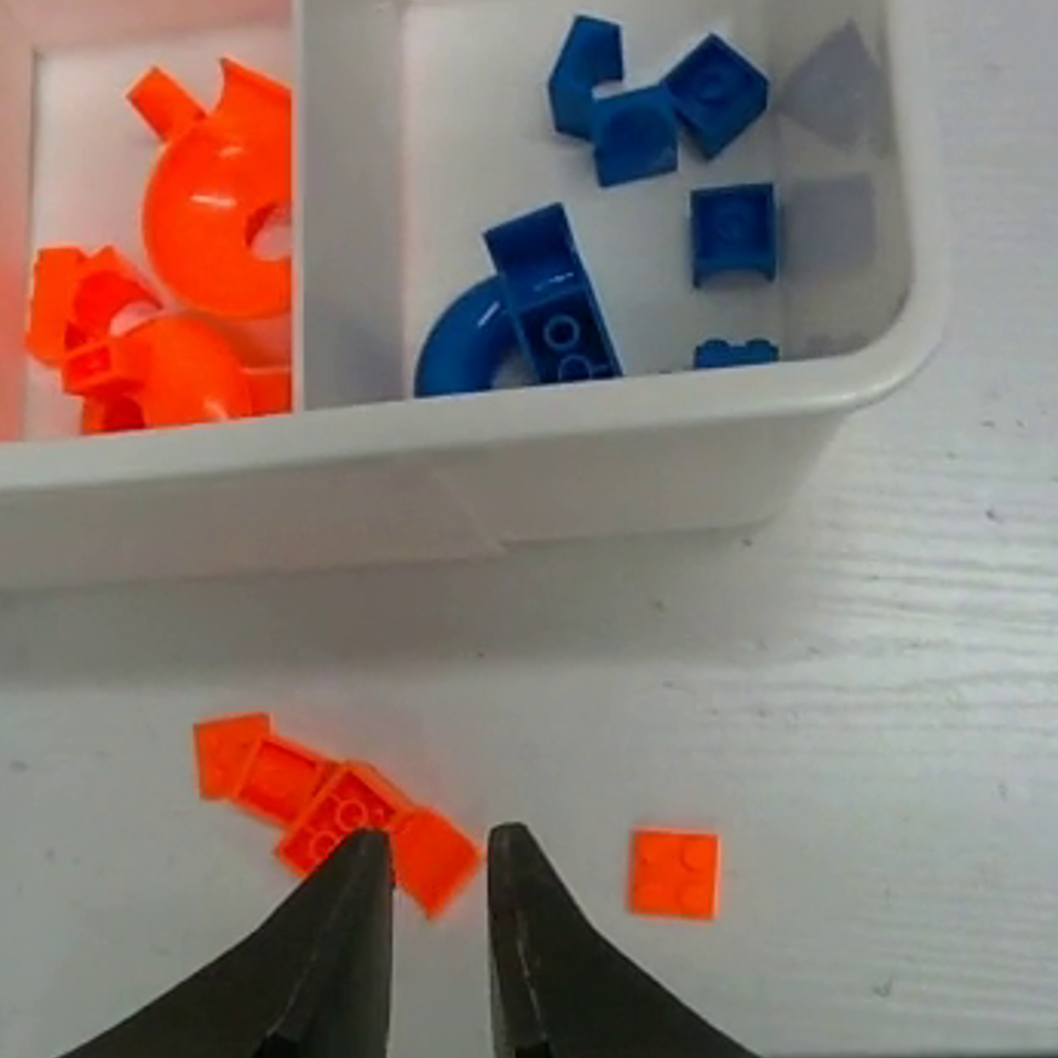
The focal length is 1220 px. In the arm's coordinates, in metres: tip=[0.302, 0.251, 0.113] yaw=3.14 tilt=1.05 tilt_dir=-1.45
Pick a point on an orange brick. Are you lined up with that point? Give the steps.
Orange brick: pixel (676, 863)
Where the gripper would land if lowered vertically: (557, 869)
Error right in the image ≈ 0.023 m
Error up in the image ≈ 0.001 m
Image right, in the arm's axes = (cos(yaw), sin(yaw)) = (cos(3.14), sin(3.14)) = (-1.000, 0.002)
Image up, in the arm's axes = (-sin(yaw), cos(yaw)) = (-0.002, -1.000)
Move = error right * image right + error up * image up = 0.023 * (-1.000, 0.002) + 0.001 * (-0.002, -1.000) = (-0.023, -0.001) m
Target = tip + move = (0.302, 0.251) + (-0.023, -0.001) = (0.279, 0.250) m
Distance to move = sqrt((-0.023)^2 + (-0.001)^2) = 0.023 m
Lined up (within 0.02 m)? 0.023 >= 0.02, so no
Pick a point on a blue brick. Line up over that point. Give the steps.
Blue brick: pixel (716, 90)
Where the gripper would land if lowered vertically: (557, 869)
Error right in the image ≈ 0.038 m
Error up in the image ≈ 0.148 m
Image right, in the arm's axes = (cos(yaw), sin(yaw)) = (cos(3.14), sin(3.14)) = (-1.000, 0.002)
Image up, in the arm's axes = (-sin(yaw), cos(yaw)) = (-0.002, -1.000)
Move = error right * image right + error up * image up = 0.038 * (-1.000, 0.002) + 0.148 * (-0.002, -1.000) = (-0.038, -0.148) m
Target = tip + move = (0.302, 0.251) + (-0.038, -0.148) = (0.264, 0.103) m
Distance to move = sqrt((-0.038)^2 + (-0.148)^2) = 0.153 m
Lined up already (within 0.02 m)? 0.153 >= 0.02, so no
